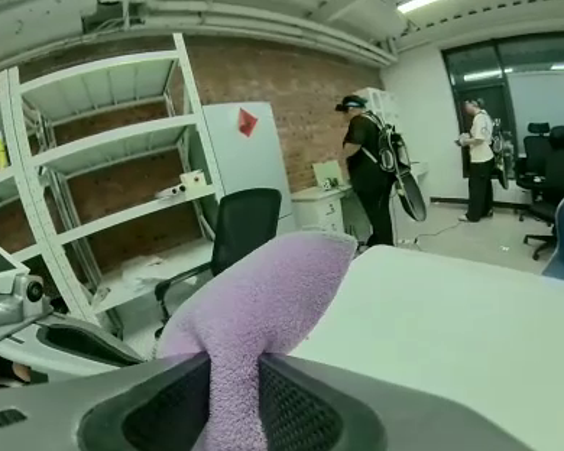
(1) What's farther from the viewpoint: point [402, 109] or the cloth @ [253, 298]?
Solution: point [402, 109]
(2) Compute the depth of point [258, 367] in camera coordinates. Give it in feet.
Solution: approx. 0.3ft
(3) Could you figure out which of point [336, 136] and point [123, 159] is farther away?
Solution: point [336, 136]
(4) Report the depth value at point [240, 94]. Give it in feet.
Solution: approx. 6.8ft
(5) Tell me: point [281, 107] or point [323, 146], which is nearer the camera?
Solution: point [281, 107]
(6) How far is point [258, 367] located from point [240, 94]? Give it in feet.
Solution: approx. 8.1ft
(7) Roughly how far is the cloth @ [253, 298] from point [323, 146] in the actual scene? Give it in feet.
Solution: approx. 9.8ft
